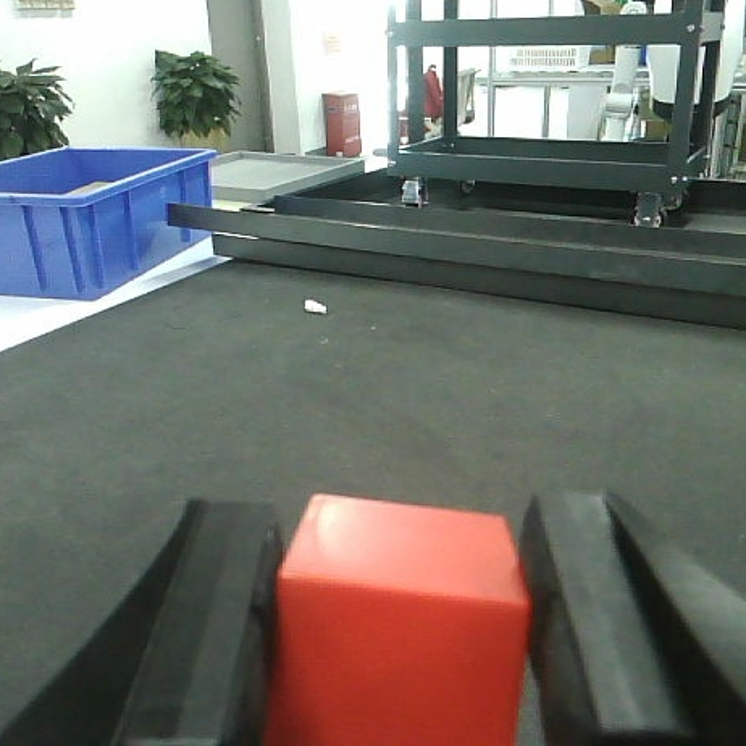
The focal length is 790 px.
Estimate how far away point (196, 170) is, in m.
1.479
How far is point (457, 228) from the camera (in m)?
1.324
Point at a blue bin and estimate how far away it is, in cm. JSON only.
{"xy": [63, 222], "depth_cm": 118.9}
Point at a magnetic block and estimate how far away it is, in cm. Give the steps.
Position in the image: (404, 609)
Endpoints: (277, 619), (525, 637)
Span in pixels = √((525 − 277)² + (637 − 619)²) = 249 px
True span ≈ 3.2 cm
Depth = focal length × true span ÷ span in pixels = 790 × 3.2 ÷ 249 = 10.2 cm
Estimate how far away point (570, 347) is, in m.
0.901
